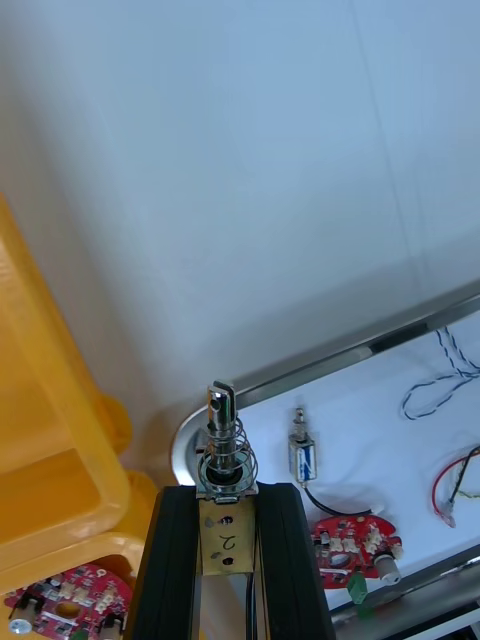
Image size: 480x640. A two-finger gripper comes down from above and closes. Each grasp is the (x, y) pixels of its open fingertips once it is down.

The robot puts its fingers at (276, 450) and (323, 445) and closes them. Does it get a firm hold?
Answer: Yes

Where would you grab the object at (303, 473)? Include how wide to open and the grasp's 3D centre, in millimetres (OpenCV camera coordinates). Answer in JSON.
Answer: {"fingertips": [[273, 456], [325, 450]], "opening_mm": 39, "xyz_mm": [50, 104, 284]}

